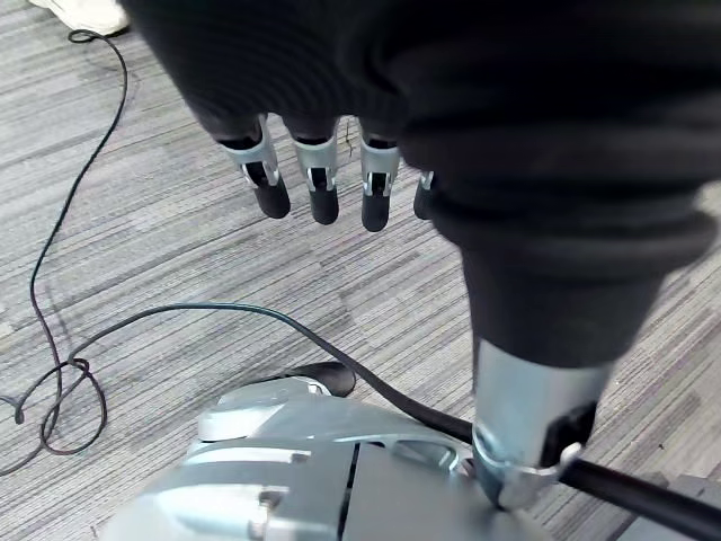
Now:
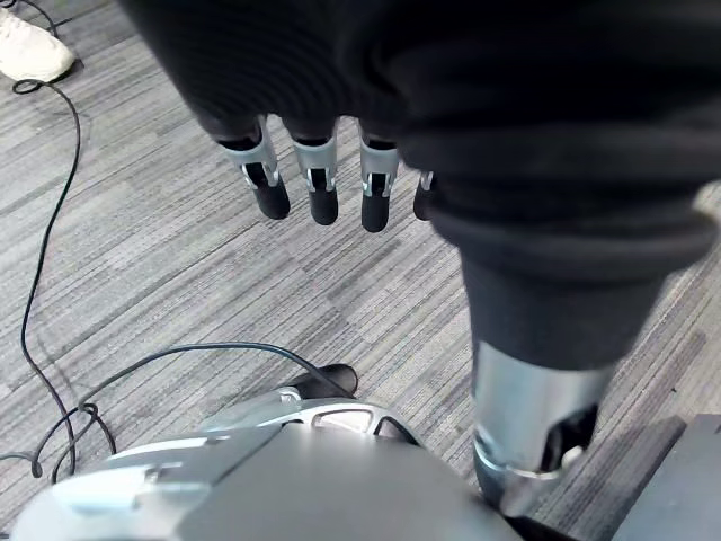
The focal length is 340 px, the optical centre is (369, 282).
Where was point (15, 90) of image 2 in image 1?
[70, 38]
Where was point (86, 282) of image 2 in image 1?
[106, 237]
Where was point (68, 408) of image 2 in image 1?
[62, 359]
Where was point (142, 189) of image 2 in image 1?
[177, 158]
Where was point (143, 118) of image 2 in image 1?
hidden
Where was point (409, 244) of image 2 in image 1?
[427, 257]
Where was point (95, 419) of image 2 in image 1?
[86, 375]
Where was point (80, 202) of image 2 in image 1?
[114, 158]
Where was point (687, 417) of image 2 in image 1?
[670, 475]
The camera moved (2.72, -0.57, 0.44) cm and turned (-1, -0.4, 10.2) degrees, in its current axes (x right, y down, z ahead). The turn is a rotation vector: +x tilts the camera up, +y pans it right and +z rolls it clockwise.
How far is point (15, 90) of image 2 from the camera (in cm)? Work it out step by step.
Same point in image 1: (70, 38)
Lens distortion: too large to triangulate
Depth ~ 63.0 cm
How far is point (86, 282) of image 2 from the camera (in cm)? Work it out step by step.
Same point in image 1: (106, 237)
Lens distortion: small
Without the rotation = (106, 237) rotated by (1, 0.4, -10.2) degrees = (105, 278)
Shift in x = 105 - 86 = 19 px
Pixels from centre = 105 - 369 = -264 px
Depth = (focal length * move right - pixels from centre * move ahead) / shift = (340 * 2.72 - (-264) * 0.44) / 19 = (924.8 - (-116.16)) / 19 = 1040.96 / 19 = 54.8 cm
